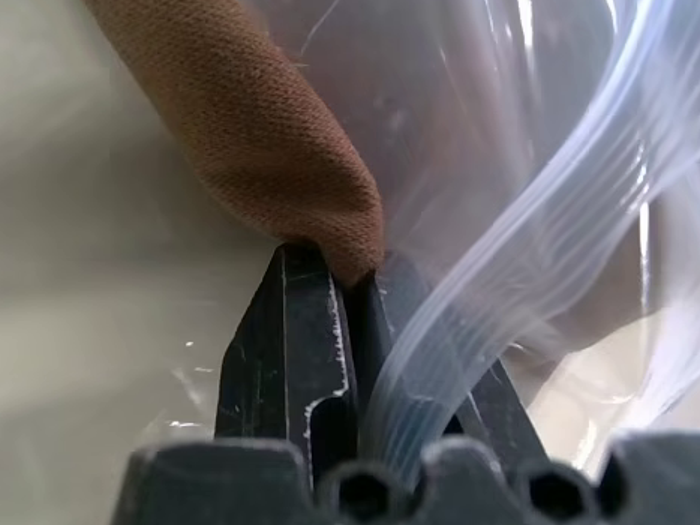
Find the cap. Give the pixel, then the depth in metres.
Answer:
[228,86], 0.077 metres

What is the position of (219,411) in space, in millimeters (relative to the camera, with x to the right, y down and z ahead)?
(-15, 17, 66)

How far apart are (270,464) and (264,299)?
0.022 meters

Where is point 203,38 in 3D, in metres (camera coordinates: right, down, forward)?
(-0.020, -0.030, 0.076)

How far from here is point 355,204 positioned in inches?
3.18

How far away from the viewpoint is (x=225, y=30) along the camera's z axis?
76 millimetres

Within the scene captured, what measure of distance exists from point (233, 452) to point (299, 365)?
0.012m

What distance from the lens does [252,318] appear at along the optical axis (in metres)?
0.074

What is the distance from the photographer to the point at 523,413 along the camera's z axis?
7.2 cm

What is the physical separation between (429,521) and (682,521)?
22mm

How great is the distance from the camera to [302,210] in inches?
3.14

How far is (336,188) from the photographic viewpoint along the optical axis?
0.262 ft

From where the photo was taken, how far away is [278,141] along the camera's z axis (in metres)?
0.079

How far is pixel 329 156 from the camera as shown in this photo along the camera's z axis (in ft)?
0.259

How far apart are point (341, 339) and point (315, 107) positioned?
32 mm
